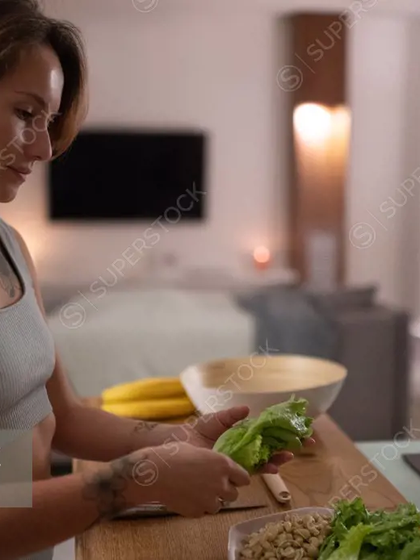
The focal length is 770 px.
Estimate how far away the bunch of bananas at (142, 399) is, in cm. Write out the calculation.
Edge pixels: (100, 401), (189, 398)
True size across the view ≈ 18.1 cm
Apparent size = sqrt((189 - 100)^2 + (401 - 398)^2) = 89 px
Depth = focal length * true size / apparent size = 770 * 18.1 / 89 = 156.6 cm
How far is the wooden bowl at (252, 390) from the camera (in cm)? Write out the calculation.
Edge pixels: (179, 378), (344, 381)
True size across the view ≈ 32.5 cm
Apparent size = sqrt((344 - 179)^2 + (381 - 378)^2) = 165 px
Depth = focal length * true size / apparent size = 770 * 32.5 / 165 = 151.7 cm
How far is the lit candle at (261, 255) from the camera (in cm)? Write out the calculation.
Edge pixels: (261, 245), (261, 269)
True size across the view ≈ 17.4 cm
Apparent size = 269 - 245 = 24 px
Depth = focal length * true size / apparent size = 770 * 17.4 / 24 = 558.2 cm
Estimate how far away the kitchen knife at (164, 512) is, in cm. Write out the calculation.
Edge pixels: (117, 514), (266, 504)
True size across the view ≈ 21.1 cm
Apparent size = sqrt((266 - 117)^2 + (514 - 504)^2) = 149 px
Depth = focal length * true size / apparent size = 770 * 21.1 / 149 = 109.0 cm
